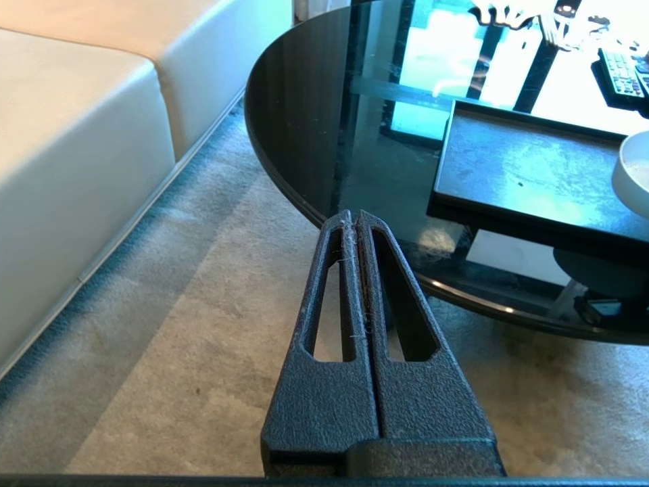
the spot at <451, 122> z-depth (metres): 0.689
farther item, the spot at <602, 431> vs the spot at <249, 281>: spot at <249, 281>
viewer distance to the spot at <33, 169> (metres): 0.637
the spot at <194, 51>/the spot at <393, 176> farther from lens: spot at <194, 51>
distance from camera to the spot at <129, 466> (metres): 0.723
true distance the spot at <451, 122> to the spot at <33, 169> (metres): 0.632
